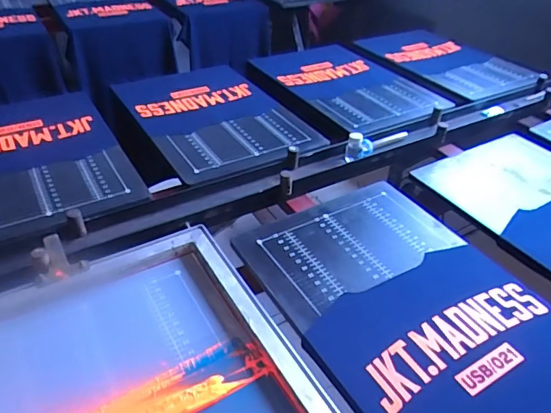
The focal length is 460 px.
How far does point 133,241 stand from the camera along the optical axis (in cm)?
84.5

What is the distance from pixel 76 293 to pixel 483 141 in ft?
3.333

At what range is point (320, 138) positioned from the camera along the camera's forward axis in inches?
44.98

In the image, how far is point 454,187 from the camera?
101.9 centimetres

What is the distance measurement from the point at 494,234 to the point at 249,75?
2.972 feet

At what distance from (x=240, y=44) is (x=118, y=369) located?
1586 millimetres

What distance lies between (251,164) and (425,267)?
448 mm

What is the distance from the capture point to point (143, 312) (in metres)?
0.718

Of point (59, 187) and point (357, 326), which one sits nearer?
point (357, 326)

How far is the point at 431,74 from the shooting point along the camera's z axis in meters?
1.497

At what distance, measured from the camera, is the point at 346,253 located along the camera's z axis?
2.780ft

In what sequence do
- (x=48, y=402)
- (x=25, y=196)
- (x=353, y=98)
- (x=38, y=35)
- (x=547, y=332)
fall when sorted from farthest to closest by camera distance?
(x=38, y=35) → (x=353, y=98) → (x=25, y=196) → (x=547, y=332) → (x=48, y=402)

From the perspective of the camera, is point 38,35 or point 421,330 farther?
point 38,35

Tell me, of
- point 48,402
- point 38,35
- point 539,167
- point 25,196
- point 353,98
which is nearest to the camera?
point 48,402

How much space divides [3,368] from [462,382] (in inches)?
25.59

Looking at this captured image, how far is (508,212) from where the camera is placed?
941 millimetres

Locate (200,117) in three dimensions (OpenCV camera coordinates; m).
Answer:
(-0.203, -0.241, 1.234)

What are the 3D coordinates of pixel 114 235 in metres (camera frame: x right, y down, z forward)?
(-0.300, 0.054, 0.851)

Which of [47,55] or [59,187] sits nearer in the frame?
[59,187]

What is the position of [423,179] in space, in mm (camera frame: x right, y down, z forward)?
(348, -64, 1070)

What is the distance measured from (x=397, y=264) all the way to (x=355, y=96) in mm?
690

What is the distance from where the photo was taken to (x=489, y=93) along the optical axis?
1.366 metres

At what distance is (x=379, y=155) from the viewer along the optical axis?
3.448 ft
